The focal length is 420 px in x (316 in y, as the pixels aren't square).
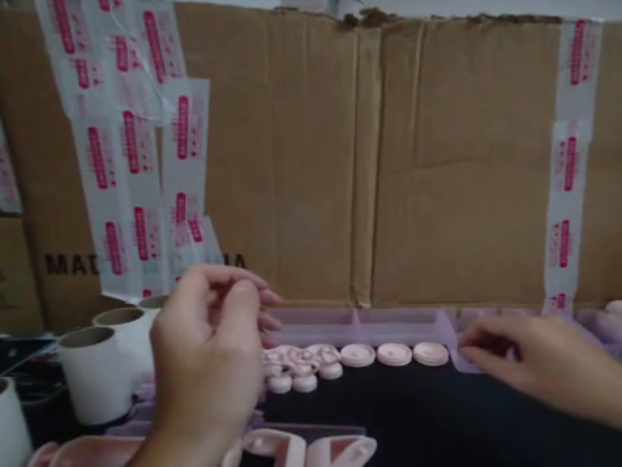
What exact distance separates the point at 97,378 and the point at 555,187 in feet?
1.768

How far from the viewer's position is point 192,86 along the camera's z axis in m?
0.461

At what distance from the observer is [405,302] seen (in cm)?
54.7

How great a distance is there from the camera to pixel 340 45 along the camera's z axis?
439 millimetres

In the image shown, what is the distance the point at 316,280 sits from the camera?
538mm

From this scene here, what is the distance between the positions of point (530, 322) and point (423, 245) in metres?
0.241

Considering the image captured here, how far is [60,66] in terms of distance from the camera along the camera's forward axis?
18.10 inches

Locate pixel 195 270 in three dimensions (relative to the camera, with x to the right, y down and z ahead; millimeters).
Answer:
(-68, 30, 268)

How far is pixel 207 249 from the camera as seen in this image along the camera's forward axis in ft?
1.733

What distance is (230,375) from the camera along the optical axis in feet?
0.726

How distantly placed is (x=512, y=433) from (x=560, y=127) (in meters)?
0.445

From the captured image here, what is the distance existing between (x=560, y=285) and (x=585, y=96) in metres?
0.311

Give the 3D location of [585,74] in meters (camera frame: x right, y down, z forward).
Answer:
(0.305, -0.234, 0.436)

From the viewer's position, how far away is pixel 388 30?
43.4cm

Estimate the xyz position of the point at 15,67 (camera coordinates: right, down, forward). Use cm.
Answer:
(-28.4, -21.5, 46.1)

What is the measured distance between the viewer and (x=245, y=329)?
9.33 inches

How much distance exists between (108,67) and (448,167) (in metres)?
0.381
